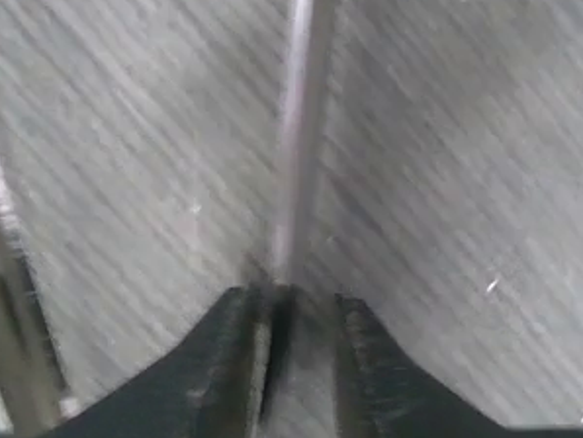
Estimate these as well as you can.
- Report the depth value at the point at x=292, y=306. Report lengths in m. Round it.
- 0.15 metres
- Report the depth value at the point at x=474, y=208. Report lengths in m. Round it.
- 0.14 metres
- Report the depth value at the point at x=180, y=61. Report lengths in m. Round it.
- 0.14 metres
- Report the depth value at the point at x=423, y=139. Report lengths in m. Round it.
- 0.14 metres
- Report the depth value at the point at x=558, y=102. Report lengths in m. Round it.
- 0.14 metres
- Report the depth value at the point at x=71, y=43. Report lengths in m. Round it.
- 0.14 metres
